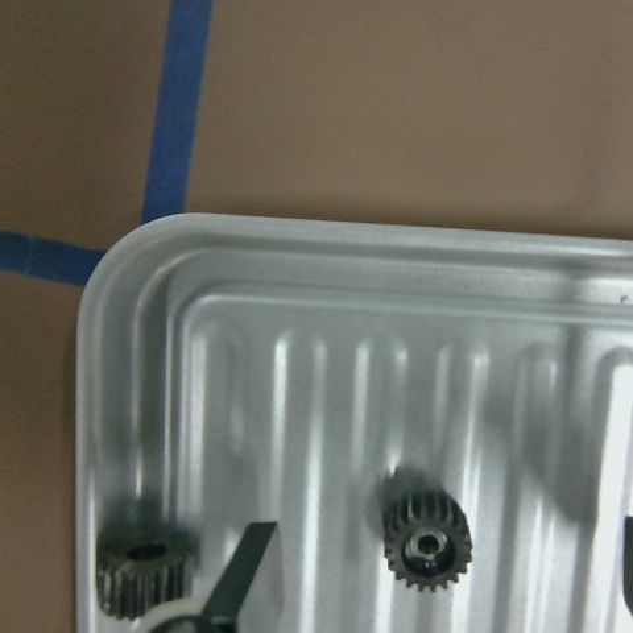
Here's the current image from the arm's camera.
Width of the small dark toothed bearing gear at pixel (425, 526) please.
Answer:
2.0 centimeters
